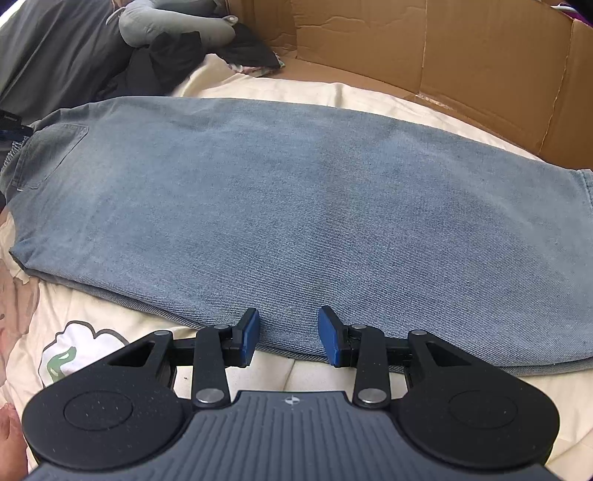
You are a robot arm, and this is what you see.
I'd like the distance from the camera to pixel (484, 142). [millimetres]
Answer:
It's about 247mm away.
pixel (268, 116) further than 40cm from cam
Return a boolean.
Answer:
false
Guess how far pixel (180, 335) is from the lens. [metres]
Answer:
Pixel (180, 335) sits about 0.158m away.
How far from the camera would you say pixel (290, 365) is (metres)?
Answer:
I'd estimate 0.141m.
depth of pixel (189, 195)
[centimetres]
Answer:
It's about 22.8cm away.
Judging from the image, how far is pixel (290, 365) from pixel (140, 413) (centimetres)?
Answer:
Just about 10.6cm.
